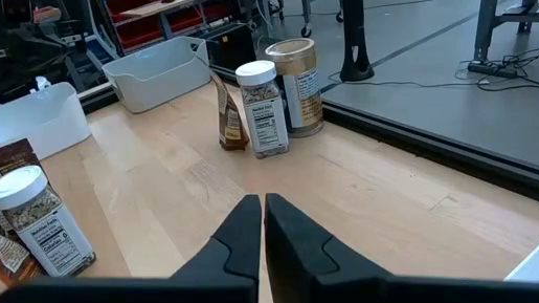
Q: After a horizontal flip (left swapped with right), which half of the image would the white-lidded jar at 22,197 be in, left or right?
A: right
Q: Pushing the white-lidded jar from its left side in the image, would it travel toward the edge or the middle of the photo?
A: the middle
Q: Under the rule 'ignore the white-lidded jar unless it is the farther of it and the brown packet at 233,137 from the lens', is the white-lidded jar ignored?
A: yes
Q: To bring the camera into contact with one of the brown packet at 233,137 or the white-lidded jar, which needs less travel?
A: the white-lidded jar
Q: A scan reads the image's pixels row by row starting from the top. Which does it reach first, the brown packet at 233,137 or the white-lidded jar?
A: the brown packet
